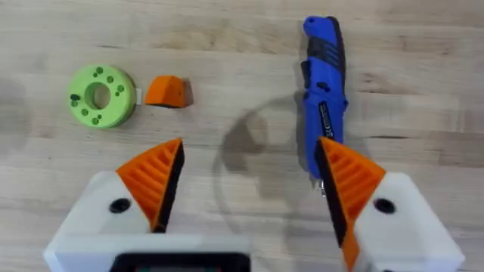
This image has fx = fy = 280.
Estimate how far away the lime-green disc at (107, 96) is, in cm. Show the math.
Actual size ≈ 8.9 cm
Opposite edges: (68, 96), (135, 96)
Size in the image = 135 - 68 = 67 px
Distance = focal length × actual size / size in the image = 280 × 8.9 / 67 = 37.2 cm
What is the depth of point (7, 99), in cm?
40.6
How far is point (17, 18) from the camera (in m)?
0.401
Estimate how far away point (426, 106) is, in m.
0.368
